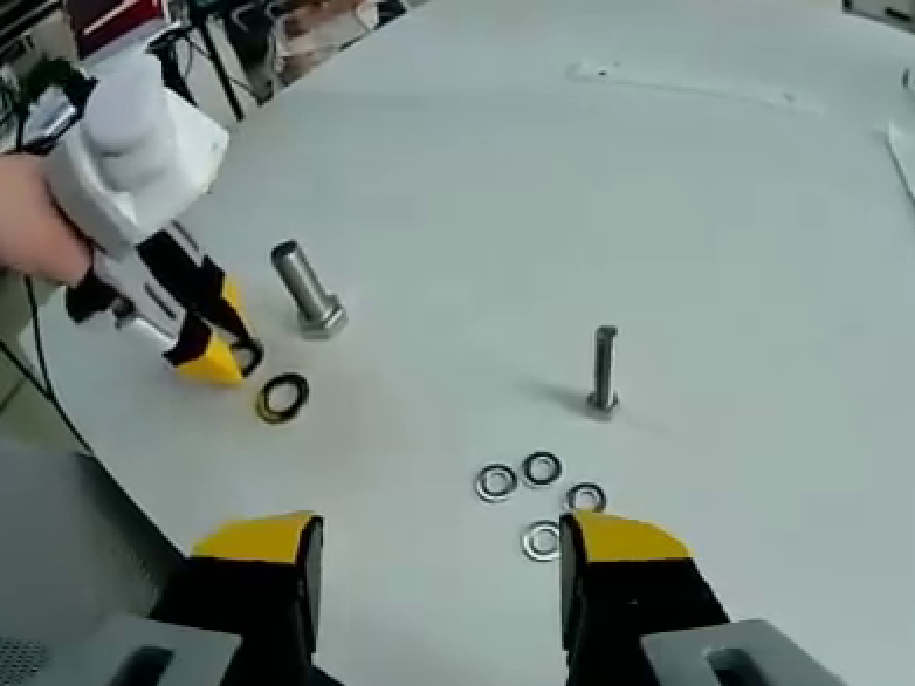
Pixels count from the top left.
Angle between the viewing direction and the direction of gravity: 40°
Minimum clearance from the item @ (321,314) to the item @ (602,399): 0.160 m
